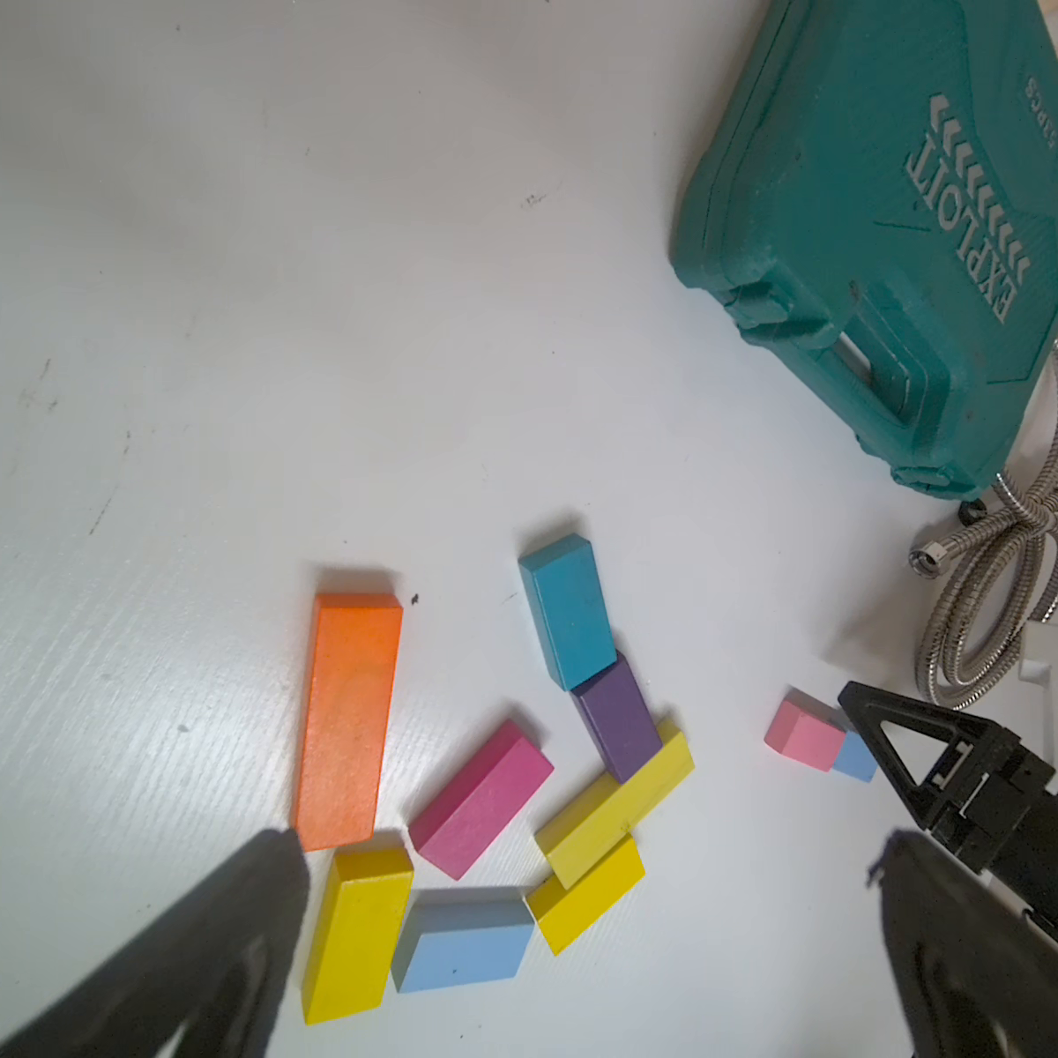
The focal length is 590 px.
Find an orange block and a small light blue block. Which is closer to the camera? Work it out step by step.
Orange block: at (356, 622), depth ≈ 20.7 cm
Small light blue block: at (462, 942), depth ≈ 26.5 cm
Depths: 20.7 < 26.5
Closer: orange block
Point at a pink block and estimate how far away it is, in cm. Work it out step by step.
Position in the image: (456, 828)
Edge pixels: (455, 777), (507, 824)
Span in the image = sqrt((507 - 455)^2 + (824 - 777)^2) = 70 px
Physical span ≈ 3.1 cm
Distance from the camera = focal length * physical span / span in the image = 590 * 3.1 / 70 = 26.1 cm
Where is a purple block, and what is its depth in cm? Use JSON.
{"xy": [608, 699], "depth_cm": 28.2}
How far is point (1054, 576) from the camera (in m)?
0.467
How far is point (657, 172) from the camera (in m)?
0.243
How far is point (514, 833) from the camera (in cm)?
28.5
